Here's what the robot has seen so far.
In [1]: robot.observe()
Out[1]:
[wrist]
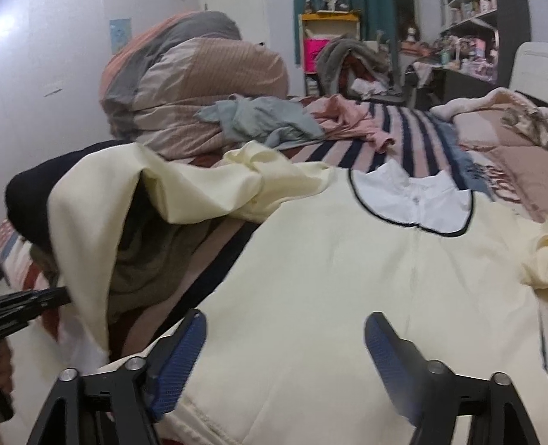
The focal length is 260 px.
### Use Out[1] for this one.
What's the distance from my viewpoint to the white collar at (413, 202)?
37.0cm or so.

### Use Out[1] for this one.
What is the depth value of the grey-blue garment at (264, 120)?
About 60.2cm.

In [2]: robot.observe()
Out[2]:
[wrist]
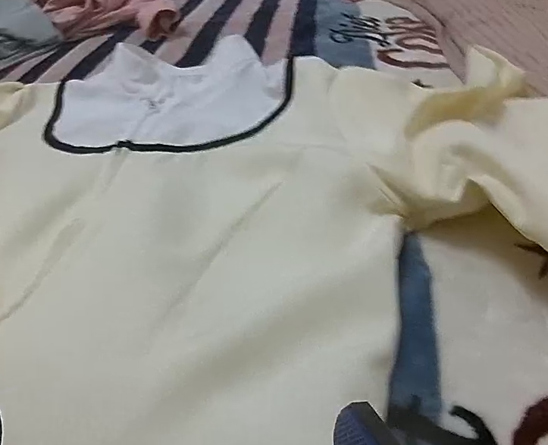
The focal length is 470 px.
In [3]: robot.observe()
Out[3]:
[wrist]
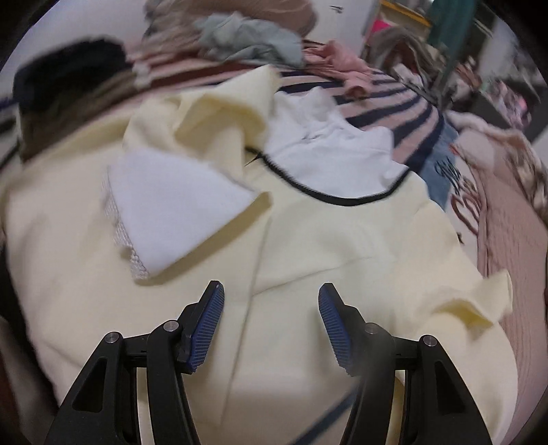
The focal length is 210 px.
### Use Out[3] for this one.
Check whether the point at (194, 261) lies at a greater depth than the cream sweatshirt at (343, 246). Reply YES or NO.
NO

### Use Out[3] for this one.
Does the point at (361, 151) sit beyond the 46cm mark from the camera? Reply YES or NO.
NO

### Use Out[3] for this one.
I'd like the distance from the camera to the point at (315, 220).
Close to 17.6cm.

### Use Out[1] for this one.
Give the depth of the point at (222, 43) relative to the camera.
Maybe 58.2cm.

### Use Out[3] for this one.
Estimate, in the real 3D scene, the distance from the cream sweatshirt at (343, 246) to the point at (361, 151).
approx 14.3cm

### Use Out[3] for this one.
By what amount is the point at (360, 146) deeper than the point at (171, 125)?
Looks like 6.2cm.

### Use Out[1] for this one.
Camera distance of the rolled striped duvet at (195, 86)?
Estimated at 58.9cm.

